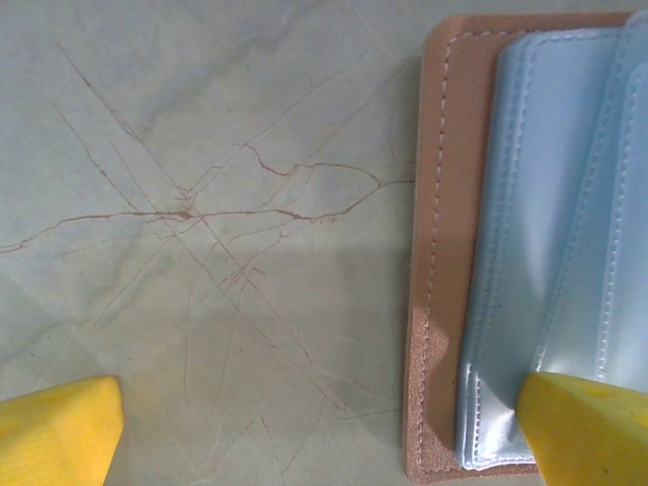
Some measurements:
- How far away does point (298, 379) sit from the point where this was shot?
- 3.7 inches.
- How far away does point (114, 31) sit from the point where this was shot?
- 2.8 inches.
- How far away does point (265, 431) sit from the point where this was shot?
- 3.9 inches.
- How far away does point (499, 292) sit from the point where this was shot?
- 3.1 inches.
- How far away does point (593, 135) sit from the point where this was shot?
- 2.6 inches.
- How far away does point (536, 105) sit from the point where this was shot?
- 2.6 inches.
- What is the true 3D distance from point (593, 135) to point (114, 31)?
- 3.4 inches.
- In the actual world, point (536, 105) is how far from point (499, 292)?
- 1.4 inches.
